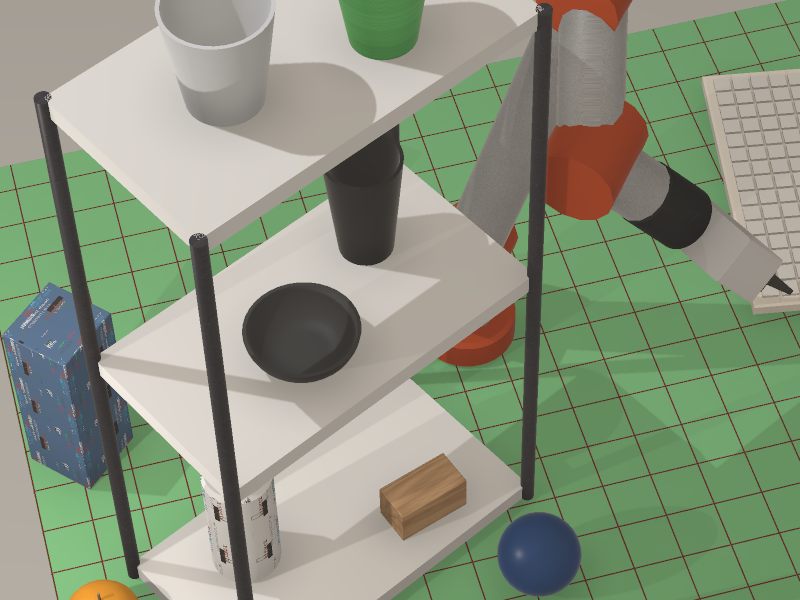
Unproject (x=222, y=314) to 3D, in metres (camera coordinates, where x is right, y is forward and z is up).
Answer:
(-0.142, 2.014, -0.012)

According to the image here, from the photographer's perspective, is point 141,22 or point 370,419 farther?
point 141,22

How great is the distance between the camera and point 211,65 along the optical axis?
1.669 meters

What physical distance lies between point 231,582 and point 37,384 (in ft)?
0.796

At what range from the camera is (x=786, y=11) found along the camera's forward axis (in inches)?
104.38

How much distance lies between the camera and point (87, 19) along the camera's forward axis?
140.82 inches

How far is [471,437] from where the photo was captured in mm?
2304

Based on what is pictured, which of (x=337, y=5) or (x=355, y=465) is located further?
(x=355, y=465)

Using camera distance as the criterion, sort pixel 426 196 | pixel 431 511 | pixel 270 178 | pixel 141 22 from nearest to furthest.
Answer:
pixel 270 178 → pixel 426 196 → pixel 431 511 → pixel 141 22

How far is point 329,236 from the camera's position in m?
2.061

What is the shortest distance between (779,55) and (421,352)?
2.583 ft

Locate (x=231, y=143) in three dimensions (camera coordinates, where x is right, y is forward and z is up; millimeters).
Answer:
(-115, 1722, 107)

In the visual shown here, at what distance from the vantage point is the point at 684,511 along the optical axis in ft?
7.449

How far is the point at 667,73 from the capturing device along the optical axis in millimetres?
2600

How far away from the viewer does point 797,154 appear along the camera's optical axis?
2506mm

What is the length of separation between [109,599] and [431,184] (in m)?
0.588

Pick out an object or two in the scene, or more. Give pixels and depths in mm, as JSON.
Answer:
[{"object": "ball", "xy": [539, 554], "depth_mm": 2166}]

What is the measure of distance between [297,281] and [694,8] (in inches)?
65.36
